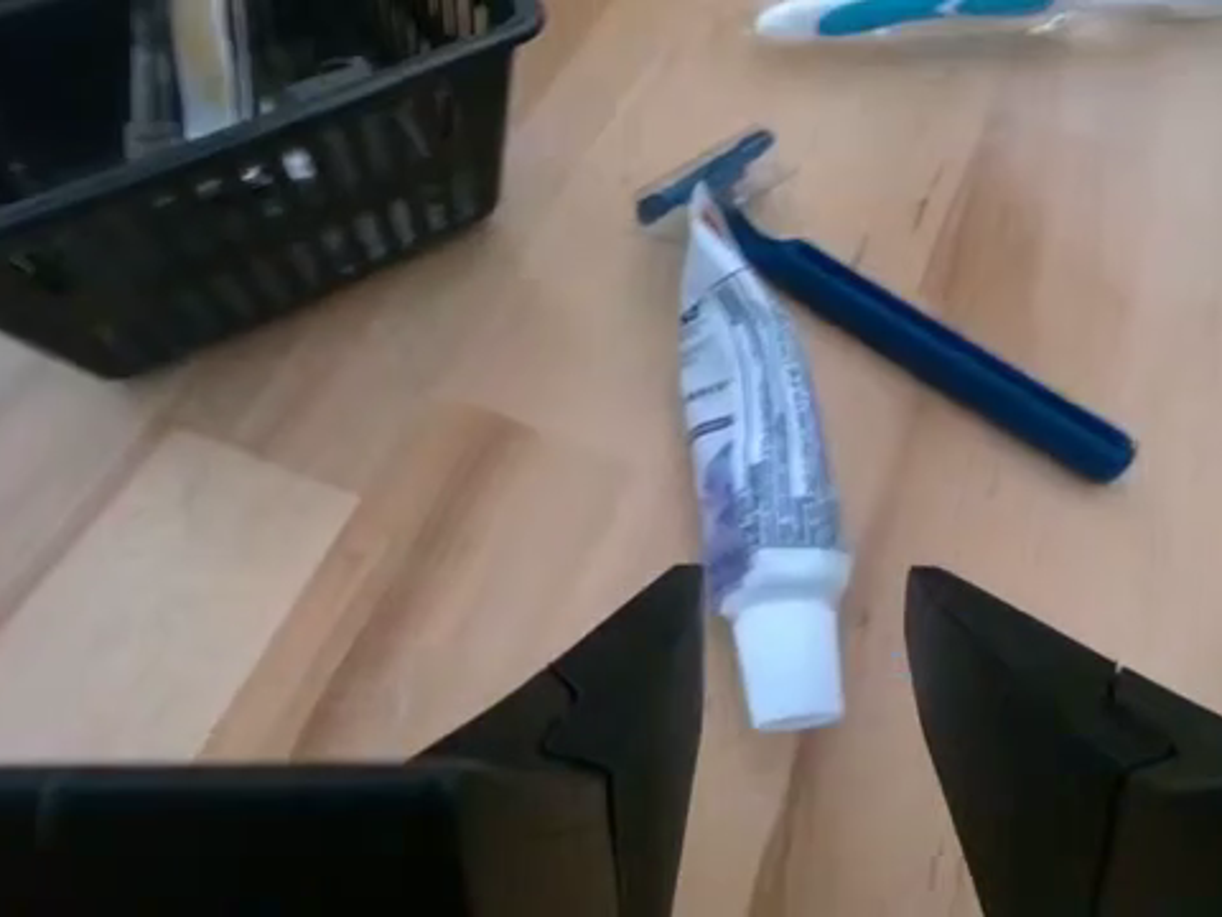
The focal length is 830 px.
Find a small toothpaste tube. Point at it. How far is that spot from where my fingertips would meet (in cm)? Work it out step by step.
Where the fingertips would meet: pixel (811, 610), depth ≈ 11.0 cm
Small toothpaste tube: pixel (770, 510), depth ≈ 13.9 cm
Forward = object depth − fingertip depth = 13.9 − 11.0 = 2.9 cm
Right of the fingertips ≈ -0.4 cm
Down from the fingertips ≈ -1.2 cm
Distance = √(forward² + right² + down²) = √(2.9² + (-0.4)² + (-1.2)²) = 3.2 cm
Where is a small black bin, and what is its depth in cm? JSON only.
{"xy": [148, 258], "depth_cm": 13.6}
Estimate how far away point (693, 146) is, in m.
0.208
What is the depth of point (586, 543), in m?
0.157
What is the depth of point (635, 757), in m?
0.068
